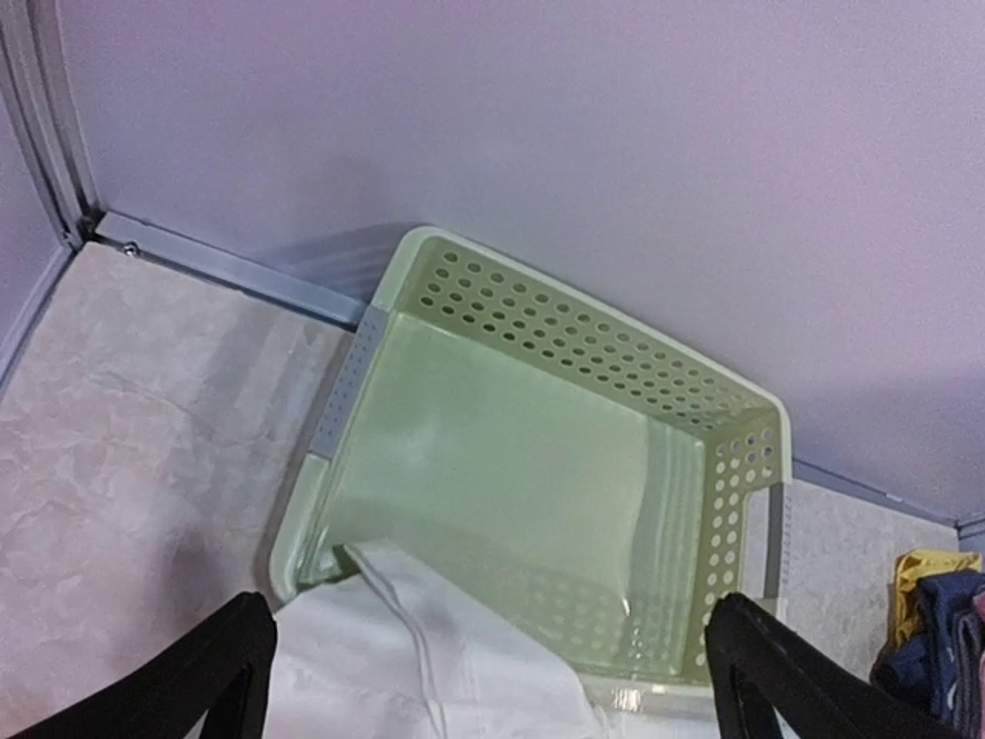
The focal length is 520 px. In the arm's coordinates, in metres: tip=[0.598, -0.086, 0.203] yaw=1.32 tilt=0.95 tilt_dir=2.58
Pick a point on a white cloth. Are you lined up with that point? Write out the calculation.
White cloth: at (388, 655)
Where the gripper would land if it went straight down: (373, 612)
Offset right in the image ≈ 0.009 m
Offset up in the image ≈ -0.019 m
Image right, in the arm's axes = (cos(yaw), sin(yaw)) = (cos(1.32), sin(1.32)) = (0.248, 0.969)
Image up, in the arm's axes = (-sin(yaw), cos(yaw)) = (-0.969, 0.248)
Move = offset right · image right + offset up · image up = 0.009 · (0.248, 0.969) + (-0.019) · (-0.969, 0.248) = (0.021, 0.004) m
Target = tip + move = (0.598, -0.086) + (0.021, 0.004) = (0.619, -0.082) m
Length of the move = √(0.021² + 0.004²) = 0.021 m
Lined up (within 0.02 m)? 0.021 ≥ 0.02, so no
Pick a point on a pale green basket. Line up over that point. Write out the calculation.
Pale green basket: at (548, 450)
Where the gripper would land if it went straight down: (373, 612)
Offset right in the image ≈ 0.127 m
Offset up in the image ≈ 0.106 m
Image right, in the arm's axes = (cos(yaw), sin(yaw)) = (cos(1.32), sin(1.32)) = (0.248, 0.969)
Image up, in the arm's axes = (-sin(yaw), cos(yaw)) = (-0.969, 0.248)
Move = offset right · image right + offset up · image up = 0.127 · (0.248, 0.969) + 0.106 · (-0.969, 0.248) = (-0.071, 0.149) m
Target = tip + move = (0.598, -0.086) + (-0.071, 0.149) = (0.527, 0.063) m
Length of the move = √((-0.071)² + 0.149²) = 0.165 m
Already lined up (within 0.02 m)? 0.165 ≥ 0.02, so no
